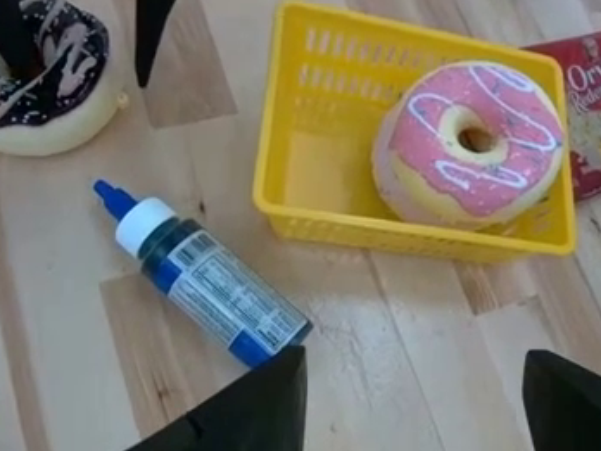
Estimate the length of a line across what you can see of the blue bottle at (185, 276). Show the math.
Actual size ≈ 3.3 cm
Endpoints: (168, 296), (217, 240)
Size in the image = √((217 − 168)² + (296 − 240)²) = 74 px
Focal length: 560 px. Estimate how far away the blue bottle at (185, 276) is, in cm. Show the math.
Depth = focal length × actual size / size in the image = 560 × 3.3 / 74 = 25.0 cm
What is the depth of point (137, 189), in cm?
28.3
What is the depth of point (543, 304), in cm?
32.2
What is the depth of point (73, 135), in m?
0.265
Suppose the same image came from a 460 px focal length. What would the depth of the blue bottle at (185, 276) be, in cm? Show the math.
Depth = focal length × actual size / size in the image = 460 × 3.3 / 74 = 20.5 cm
